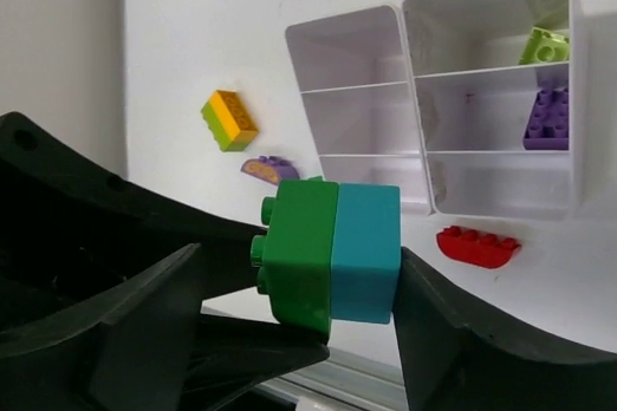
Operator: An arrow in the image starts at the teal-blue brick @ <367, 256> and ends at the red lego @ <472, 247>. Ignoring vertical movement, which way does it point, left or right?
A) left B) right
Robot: B
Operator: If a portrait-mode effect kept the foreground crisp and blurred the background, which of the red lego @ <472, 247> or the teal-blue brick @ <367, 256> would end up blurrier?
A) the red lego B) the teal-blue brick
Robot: A
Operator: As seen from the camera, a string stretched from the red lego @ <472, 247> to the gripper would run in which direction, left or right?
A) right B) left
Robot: B
